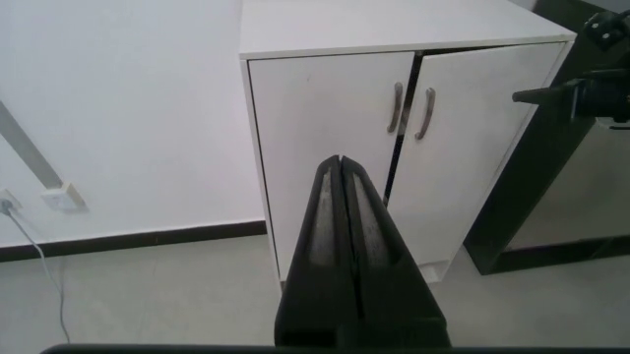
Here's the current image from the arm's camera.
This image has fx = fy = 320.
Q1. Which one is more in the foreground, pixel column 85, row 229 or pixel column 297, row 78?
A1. pixel column 297, row 78

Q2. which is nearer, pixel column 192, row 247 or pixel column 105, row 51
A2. pixel column 105, row 51

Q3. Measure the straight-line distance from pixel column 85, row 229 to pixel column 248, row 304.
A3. ~625 millimeters

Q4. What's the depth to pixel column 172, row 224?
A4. ~1160 millimeters

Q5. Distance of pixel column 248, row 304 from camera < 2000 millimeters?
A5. yes

